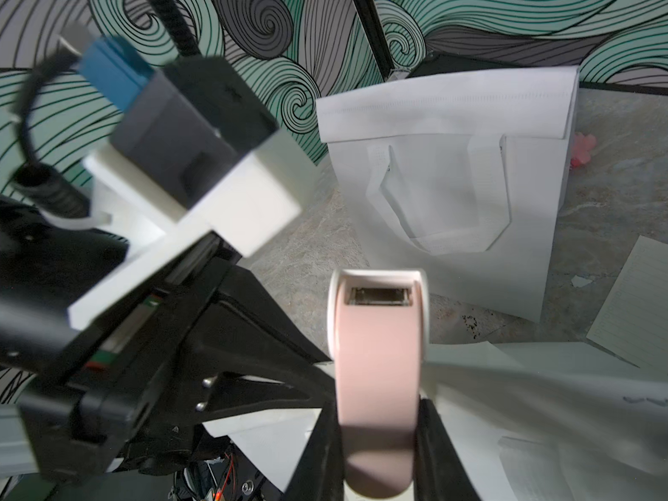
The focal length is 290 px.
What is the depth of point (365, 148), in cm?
30.4
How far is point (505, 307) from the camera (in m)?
0.351
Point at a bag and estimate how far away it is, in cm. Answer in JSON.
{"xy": [449, 149], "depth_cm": 26.0}
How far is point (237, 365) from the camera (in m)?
0.123
